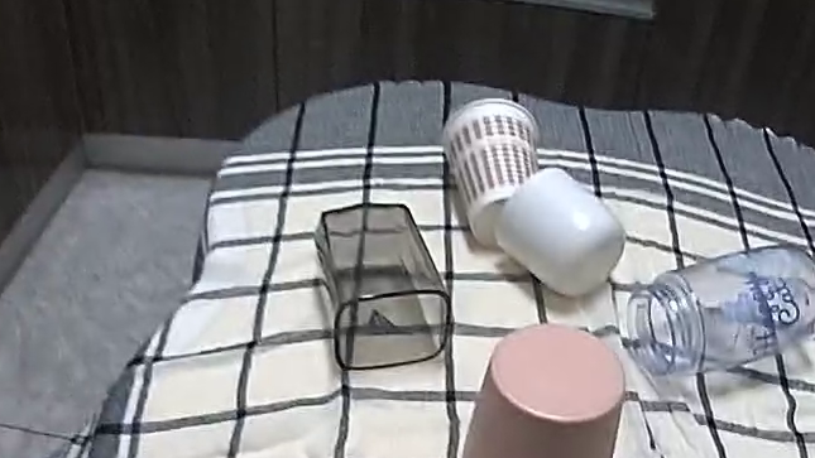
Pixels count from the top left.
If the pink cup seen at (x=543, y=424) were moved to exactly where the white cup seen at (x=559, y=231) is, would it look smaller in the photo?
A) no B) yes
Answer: B
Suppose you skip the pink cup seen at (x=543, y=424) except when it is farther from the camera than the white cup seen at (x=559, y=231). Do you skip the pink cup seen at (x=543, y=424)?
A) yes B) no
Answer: A
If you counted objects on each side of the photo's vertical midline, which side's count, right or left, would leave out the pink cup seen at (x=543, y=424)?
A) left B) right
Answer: A
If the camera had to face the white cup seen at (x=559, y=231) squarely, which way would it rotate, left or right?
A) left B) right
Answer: B
